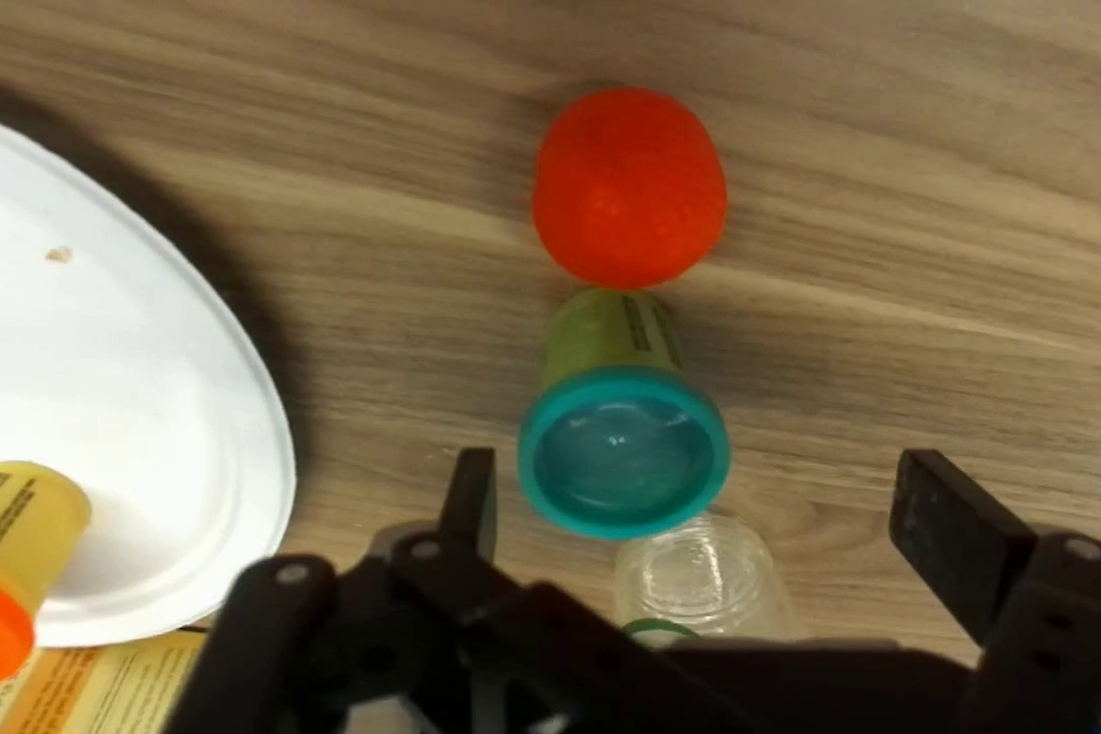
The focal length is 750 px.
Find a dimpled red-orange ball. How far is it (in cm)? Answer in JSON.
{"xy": [628, 202], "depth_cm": 14.9}
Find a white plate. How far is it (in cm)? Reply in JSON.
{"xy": [85, 370], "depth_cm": 22.6}
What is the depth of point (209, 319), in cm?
19.6
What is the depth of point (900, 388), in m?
0.23
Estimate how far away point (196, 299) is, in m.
0.19
